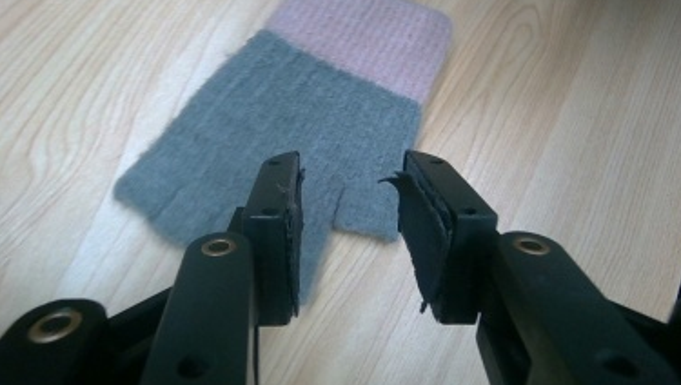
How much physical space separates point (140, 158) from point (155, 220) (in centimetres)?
2.8

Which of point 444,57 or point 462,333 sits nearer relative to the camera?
point 462,333

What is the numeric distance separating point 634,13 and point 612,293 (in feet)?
0.535

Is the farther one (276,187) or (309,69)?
(309,69)

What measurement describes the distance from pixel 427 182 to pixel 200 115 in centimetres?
11.7

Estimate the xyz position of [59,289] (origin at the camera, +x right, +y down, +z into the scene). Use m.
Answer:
(-0.112, 0.039, 0.152)

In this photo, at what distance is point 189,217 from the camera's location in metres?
0.159

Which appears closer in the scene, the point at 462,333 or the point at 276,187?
the point at 276,187

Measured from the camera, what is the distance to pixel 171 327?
0.182ft

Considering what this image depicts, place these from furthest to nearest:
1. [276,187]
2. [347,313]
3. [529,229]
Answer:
[529,229] > [347,313] > [276,187]

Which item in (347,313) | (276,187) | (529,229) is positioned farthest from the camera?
(529,229)

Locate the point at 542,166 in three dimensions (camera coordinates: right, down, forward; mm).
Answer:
(99, -13, 196)

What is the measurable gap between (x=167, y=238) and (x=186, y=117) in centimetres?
5.3

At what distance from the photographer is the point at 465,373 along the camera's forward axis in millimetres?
164

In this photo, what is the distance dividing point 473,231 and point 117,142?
6.28 inches

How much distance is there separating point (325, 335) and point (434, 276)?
0.088m

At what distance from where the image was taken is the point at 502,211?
0.612ft

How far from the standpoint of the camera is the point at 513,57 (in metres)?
0.212

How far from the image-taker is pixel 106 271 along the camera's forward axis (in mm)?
156

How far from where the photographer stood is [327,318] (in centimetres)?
16.2

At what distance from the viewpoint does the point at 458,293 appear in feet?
0.276

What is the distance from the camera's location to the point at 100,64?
18.1 cm

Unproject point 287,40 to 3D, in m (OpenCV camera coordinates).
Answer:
(-0.025, -0.071, 0.184)
